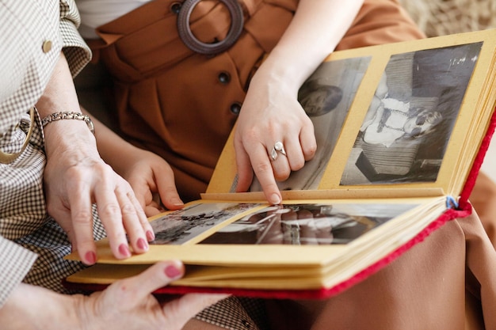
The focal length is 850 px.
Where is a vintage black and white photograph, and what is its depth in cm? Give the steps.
Pixel: (306, 224)
Endpoints: (200, 243), (415, 205)
Apparent size = √((415 − 200)² + (243 − 205)²) = 218 px
Actual size ≈ 19.3 cm
Distance from the camera = focal length × actual size ÷ apparent size = 850 × 19.3 ÷ 218 = 75.3 cm
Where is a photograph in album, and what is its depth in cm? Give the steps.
Pixel: (412, 117)
Endpoints: (366, 183), (464, 44)
Apparent size = √((464 − 366)² + (183 − 44)²) = 170 px
Actual size ≈ 17.1 cm
Distance from the camera = focal length × actual size ÷ apparent size = 850 × 17.1 ÷ 170 = 85.5 cm
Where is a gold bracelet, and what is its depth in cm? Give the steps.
Pixel: (68, 117)
Endpoints: (41, 119), (92, 122)
Apparent size = √((92 − 41)² + (122 − 119)²) = 51 px
Actual size ≈ 5.3 cm
Distance from the camera = focal length × actual size ÷ apparent size = 850 × 5.3 ÷ 51 = 88.3 cm
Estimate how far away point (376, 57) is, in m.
0.929
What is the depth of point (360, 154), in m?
0.847
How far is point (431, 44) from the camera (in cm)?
90.2
